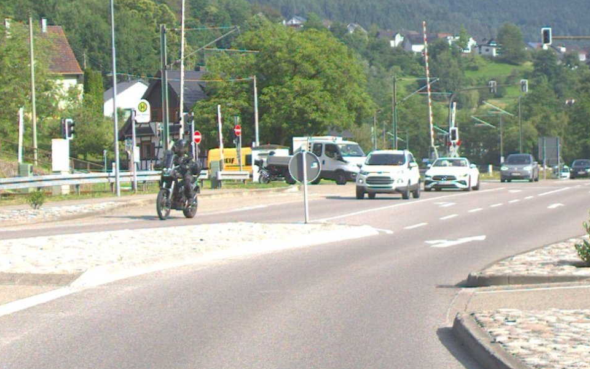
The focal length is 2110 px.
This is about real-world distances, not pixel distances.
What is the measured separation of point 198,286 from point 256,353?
1040cm

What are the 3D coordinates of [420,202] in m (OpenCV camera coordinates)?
(4.15, 0.58, 69.82)

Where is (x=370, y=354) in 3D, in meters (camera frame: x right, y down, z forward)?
(0.62, 1.39, 17.33)

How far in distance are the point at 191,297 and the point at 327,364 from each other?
30.9 ft

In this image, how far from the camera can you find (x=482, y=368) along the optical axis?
52.0 ft

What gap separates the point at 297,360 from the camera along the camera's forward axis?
1662cm

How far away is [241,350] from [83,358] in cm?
157

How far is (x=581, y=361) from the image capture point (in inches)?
574

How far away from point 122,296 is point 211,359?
25.3ft

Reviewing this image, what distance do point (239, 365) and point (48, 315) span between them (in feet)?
20.1

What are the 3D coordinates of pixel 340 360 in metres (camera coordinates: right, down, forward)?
(0.36, 1.39, 16.69)

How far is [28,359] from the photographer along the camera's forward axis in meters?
16.5

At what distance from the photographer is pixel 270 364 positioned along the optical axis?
646 inches

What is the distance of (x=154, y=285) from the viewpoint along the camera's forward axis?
25979mm

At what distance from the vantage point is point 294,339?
19.2 metres

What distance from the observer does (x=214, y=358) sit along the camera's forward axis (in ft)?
55.1

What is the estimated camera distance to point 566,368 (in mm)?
14263
